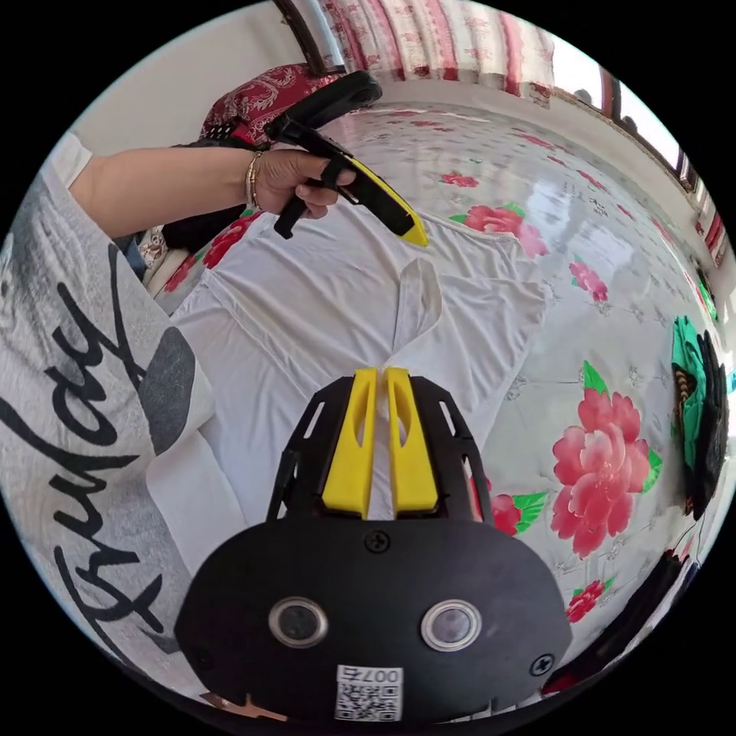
the point at (375, 294) observed depth: 247 mm
depth reading for the point at (225, 514): 192 mm
the point at (438, 195) minus the point at (381, 273) depth: 45 mm
the point at (209, 423) camera range: 236 mm
